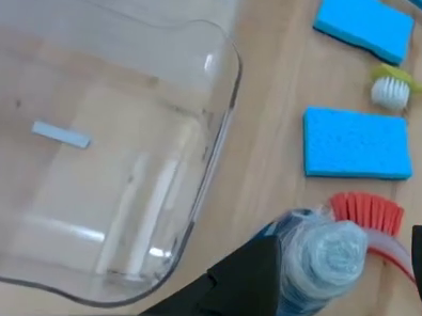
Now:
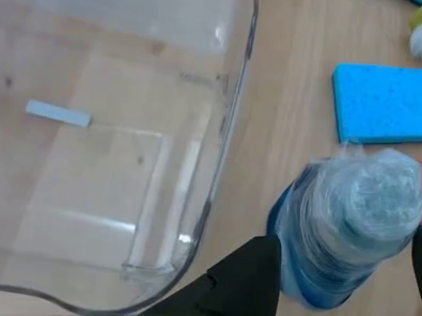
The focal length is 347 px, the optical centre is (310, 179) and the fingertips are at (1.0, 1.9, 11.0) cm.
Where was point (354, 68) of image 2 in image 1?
[321, 111]
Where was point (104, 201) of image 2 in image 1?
[92, 213]
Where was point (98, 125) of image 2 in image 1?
[95, 146]
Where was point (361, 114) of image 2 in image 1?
[325, 152]
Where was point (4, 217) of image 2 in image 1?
[2, 223]
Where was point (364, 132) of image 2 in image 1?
[327, 167]
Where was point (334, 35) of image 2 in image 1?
[308, 80]
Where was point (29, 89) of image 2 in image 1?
[36, 111]
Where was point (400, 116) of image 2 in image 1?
[358, 156]
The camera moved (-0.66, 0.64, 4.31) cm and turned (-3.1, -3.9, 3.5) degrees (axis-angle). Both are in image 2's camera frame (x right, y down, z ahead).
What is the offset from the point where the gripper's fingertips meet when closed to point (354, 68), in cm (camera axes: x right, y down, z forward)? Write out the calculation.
Same point in image 1: (321, 111)
Lens distortion: small
Without the rotation = (321, 111) rotated by (3.1, 3.9, -3.5) degrees = (340, 90)
Parallax in y = 90 - 68 = 22 px
Pixels from centre = 90 - 179 = -89 px
Depth = (focal length * move down - pixels from centre * move ahead) / parallax = (347 * 0.64 - (-89) * 4.31) / 22 = (222.08 - (-383.59)) / 22 = 605.67 / 22 = 27.5 cm
Right of the camera = (x - centre x) * depth / focal length = (354 - 310) * 27.5 / 347 = 3.5 cm
Down from the camera = (y - centre y) * depth / focal length = (68 - 179) * 27.5 / 347 = -8.8 cm
Offset = (right, down, depth) - fingertips = (3.5, -8.8, 27.5) - (1.0, 1.9, 11.0) = (2.5, -10.7, 16.5) cm
Is that point where the fingertips would close? no
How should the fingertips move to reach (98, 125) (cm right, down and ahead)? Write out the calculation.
Same point in image 1: (95, 146)
Lens distortion: small
Without the rotation = (95, 146) rotated by (3.1, 3.9, -3.5) degrees = (123, 141)
Parallax in x = 123 - 98 = 25 px
Pixels from centre = 123 - 310 = -187 px
Depth = (focal length * move right - pixels from centre * move ahead) / parallax = (347 * (-0.66) - (-187) * 4.31) / 25 = (-229.02 - (-805.97)) / 25 = 576.95 / 25 = 23.1 cm
Right of the camera = (x - centre x) * depth / focal length = (98 - 310) * 23.1 / 347 = -14.1 cm
Down from the camera = (y - centre y) * depth / focal length = (125 - 179) * 23.1 / 347 = -3.6 cm
Offset = (right, down, depth) - fingertips = (-14.1, -3.6, 23.1) - (1.0, 1.9, 11.0) = (-15.1, -5.5, 12.1) cm
Is that point where the fingertips would close? no
